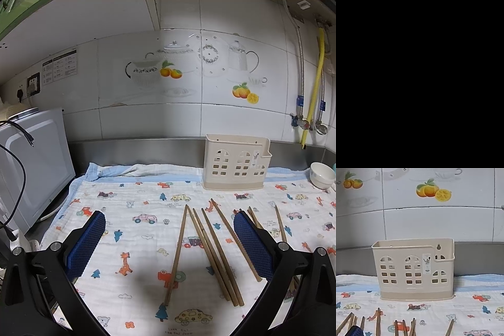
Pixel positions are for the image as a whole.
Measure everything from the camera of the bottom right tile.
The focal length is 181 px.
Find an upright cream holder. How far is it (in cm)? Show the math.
Pixel: (414, 269)
Opposite edges: (376, 271), (453, 268)
Size in pixels = √((453 − 376)² + (271 − 268)²) = 77 px
Physical size ≈ 18.9 cm
Distance from the camera = focal length × physical size ÷ size in pixels = 181 × 18.9 ÷ 77 = 44.4 cm
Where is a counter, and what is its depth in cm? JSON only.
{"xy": [494, 256], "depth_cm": 54.4}
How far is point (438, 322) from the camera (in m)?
0.375
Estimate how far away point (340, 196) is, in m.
0.464
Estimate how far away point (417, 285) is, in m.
0.439
